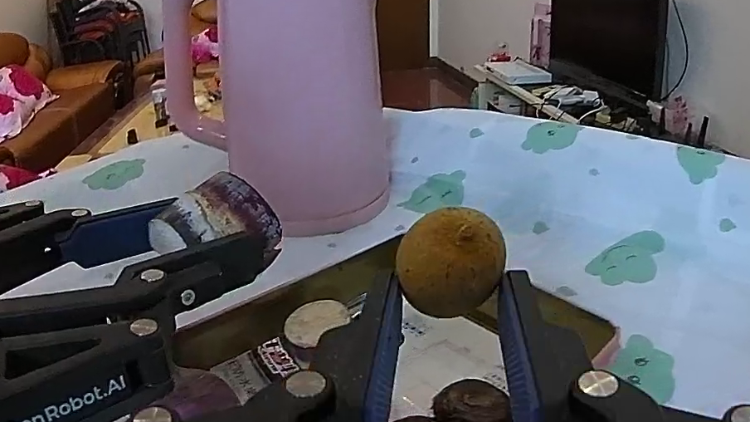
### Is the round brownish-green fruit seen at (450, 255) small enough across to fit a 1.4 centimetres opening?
no

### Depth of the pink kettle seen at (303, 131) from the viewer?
37.0 centimetres

